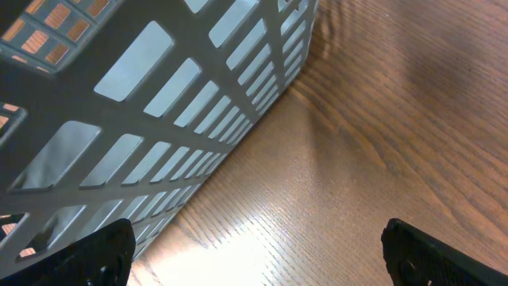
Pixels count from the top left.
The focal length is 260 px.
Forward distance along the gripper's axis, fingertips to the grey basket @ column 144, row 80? 1.2 centimetres
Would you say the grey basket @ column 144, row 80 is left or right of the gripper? Left
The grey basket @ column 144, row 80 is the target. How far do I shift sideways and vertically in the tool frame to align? Left by 3.5 centimetres, up by 5.4 centimetres
